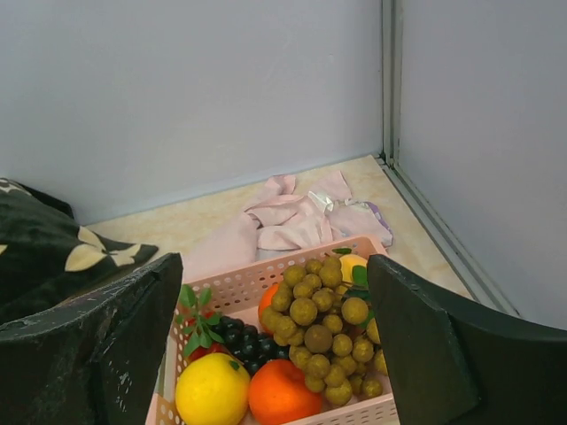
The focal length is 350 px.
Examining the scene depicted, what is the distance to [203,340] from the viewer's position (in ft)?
1.33

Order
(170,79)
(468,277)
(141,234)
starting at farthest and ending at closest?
(141,234), (170,79), (468,277)

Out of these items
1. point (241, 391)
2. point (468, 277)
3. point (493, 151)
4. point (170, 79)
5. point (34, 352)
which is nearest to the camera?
point (34, 352)

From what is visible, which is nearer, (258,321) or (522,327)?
(522,327)

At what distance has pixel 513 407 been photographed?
0.06m

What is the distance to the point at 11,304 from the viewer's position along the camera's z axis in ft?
1.67

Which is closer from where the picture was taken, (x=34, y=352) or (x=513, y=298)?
(x=34, y=352)

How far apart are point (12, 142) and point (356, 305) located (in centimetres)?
71.7

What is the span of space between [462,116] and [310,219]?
0.26 meters

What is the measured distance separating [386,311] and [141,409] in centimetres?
8.8

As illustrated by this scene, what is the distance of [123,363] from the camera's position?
96mm

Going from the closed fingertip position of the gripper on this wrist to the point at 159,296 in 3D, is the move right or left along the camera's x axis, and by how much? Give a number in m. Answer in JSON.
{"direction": "left", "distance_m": 0.041}

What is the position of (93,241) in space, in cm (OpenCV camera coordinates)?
(-33.5, 4.6, 60.7)

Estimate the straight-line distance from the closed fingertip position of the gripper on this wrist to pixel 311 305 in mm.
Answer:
212

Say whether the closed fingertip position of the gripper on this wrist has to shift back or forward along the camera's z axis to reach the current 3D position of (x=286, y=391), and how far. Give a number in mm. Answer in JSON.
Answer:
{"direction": "forward", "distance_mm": 190}

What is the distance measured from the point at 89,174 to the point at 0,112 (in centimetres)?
17.9

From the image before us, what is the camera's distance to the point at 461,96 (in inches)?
18.69

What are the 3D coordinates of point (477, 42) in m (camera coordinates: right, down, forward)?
(0.235, -0.210, 0.415)

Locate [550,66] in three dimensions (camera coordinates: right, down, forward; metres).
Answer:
(0.253, -0.141, 0.325)

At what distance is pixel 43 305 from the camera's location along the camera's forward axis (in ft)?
1.73

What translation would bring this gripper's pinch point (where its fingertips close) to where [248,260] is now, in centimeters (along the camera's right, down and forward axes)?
(-4.6, 4.5, 35.0)

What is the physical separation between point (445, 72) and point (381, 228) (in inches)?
9.74

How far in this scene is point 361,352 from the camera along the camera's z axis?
0.34 m

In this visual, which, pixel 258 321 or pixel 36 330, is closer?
pixel 36 330

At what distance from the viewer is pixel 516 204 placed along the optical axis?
0.41m

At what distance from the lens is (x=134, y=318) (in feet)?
0.34

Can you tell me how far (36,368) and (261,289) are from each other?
1.428 ft
